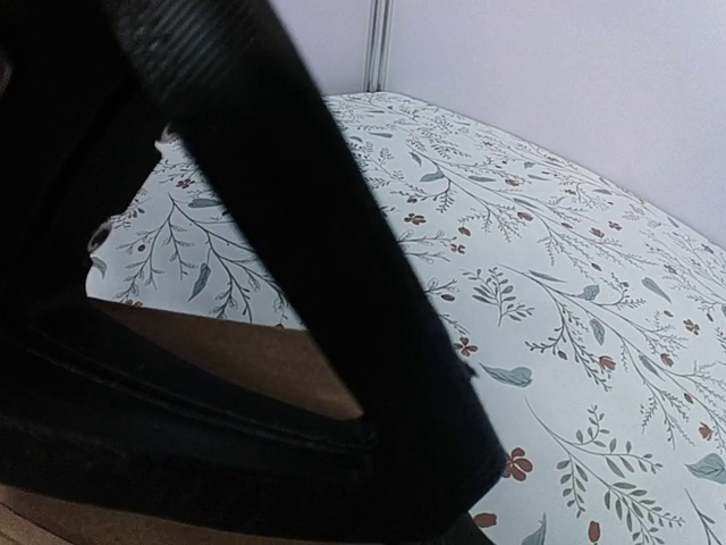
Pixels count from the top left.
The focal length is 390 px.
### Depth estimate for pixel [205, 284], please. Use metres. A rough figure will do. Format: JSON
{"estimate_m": 0.22}

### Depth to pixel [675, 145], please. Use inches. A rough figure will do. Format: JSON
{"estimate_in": 14}

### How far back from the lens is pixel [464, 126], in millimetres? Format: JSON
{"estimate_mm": 537}

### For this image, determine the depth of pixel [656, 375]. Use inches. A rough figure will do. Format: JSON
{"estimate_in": 7}

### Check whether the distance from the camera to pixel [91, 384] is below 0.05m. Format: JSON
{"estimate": true}

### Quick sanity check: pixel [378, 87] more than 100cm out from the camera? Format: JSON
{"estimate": false}

